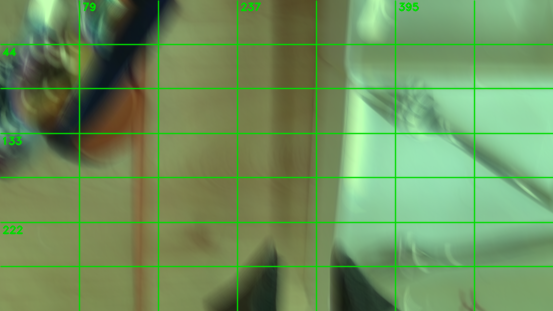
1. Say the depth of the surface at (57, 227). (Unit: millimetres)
300 millimetres.
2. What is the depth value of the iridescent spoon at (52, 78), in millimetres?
250 millimetres.
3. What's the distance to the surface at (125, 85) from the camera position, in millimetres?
266 millimetres.
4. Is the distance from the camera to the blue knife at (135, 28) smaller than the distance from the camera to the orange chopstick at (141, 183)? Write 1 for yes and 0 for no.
1
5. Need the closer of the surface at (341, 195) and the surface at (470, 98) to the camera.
The surface at (341, 195).
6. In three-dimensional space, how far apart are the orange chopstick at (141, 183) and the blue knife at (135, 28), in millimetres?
92 millimetres.
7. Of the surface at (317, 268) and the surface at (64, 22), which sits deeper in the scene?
The surface at (317, 268).
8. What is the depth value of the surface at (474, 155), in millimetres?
315 millimetres.
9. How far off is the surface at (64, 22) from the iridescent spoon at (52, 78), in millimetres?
33 millimetres.
